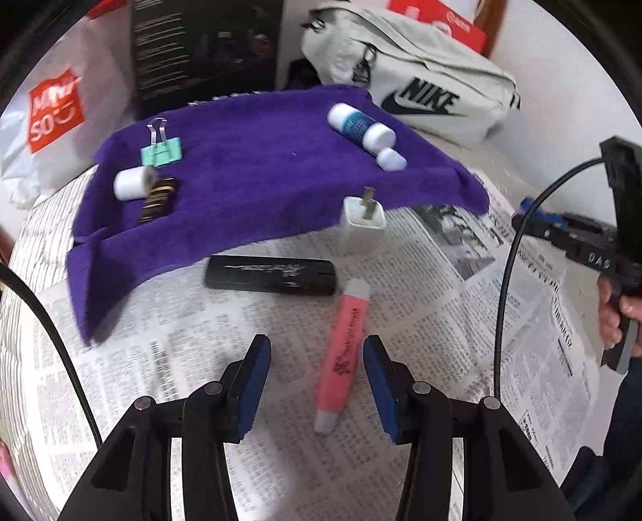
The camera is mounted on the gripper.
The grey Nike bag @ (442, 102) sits 26.1 cm from the camera.
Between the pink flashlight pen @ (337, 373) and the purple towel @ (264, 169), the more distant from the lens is the purple towel.
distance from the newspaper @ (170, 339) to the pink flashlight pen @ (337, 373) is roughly 9.6 cm
